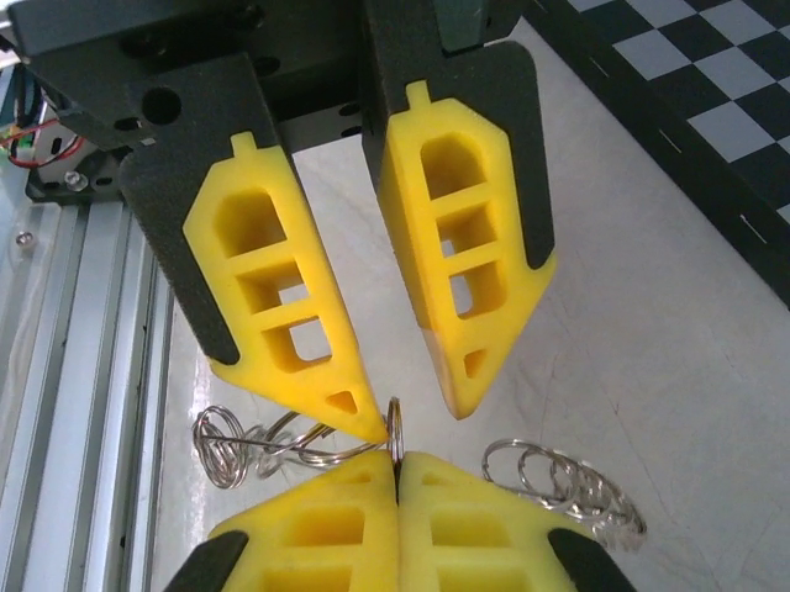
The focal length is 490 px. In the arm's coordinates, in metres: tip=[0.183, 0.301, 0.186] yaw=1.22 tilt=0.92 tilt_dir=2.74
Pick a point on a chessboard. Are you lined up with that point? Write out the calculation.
Chessboard: at (693, 73)
Spot straight below the gripper: (376, 515)
Offset right in the picture ≈ 0.216 m
Offset up in the picture ≈ 0.277 m
Picture right, in the arm's axes = (cos(yaw), sin(yaw)) = (cos(1.22), sin(1.22)) = (0.344, 0.939)
Picture up, in the arm's axes = (-sin(yaw), cos(yaw)) = (-0.939, 0.344)
Move = offset right × picture right + offset up × picture up = 0.216 × (0.344, 0.939) + 0.277 × (-0.939, 0.344) = (-0.186, 0.298) m
Goal = tip + move = (0.183, 0.301) + (-0.186, 0.298) = (-0.003, 0.599) m
Length of the move = √((-0.186)² + 0.298²) = 0.351 m
Lined up (within 0.02 m)? 0.351 ≥ 0.02, so no
